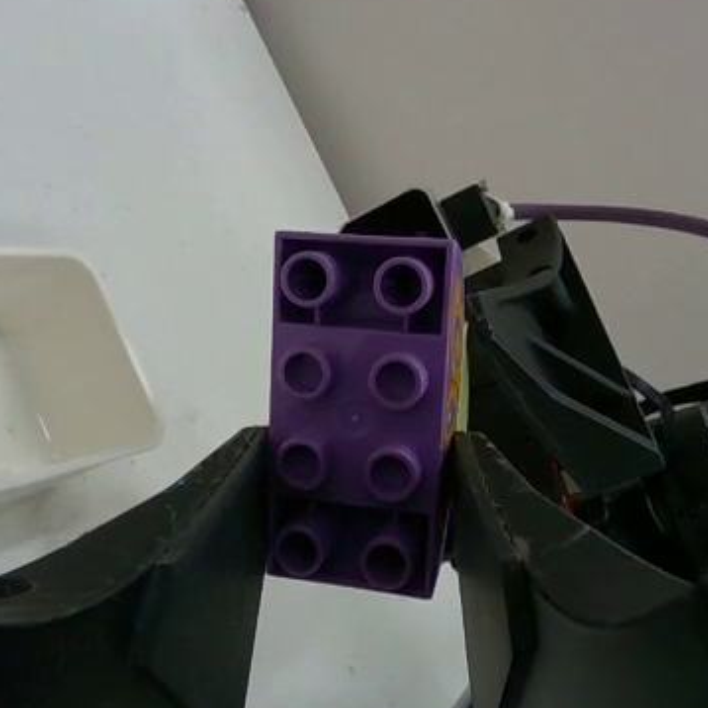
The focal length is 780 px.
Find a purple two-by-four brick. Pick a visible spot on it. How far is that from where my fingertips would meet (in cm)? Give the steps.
Where the fingertips would meet: at (373, 445), depth: about 14.9 cm
Purple two-by-four brick: at (366, 315), depth: about 14.1 cm
Forward = object depth - fingertip depth = 14.1 - 14.9 = -0.8 cm
Right of the fingertips: about -0.1 cm
Down from the fingertips: about -2.5 cm
Straight-line distance = sqrt(forward^2 + right^2 + down^2) = sqrt((-0.8)^2 + (-0.1)^2 + (-2.5)^2) = 2.6 cm
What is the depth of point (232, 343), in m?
0.520
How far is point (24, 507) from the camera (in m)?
0.339
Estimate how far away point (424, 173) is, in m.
0.792
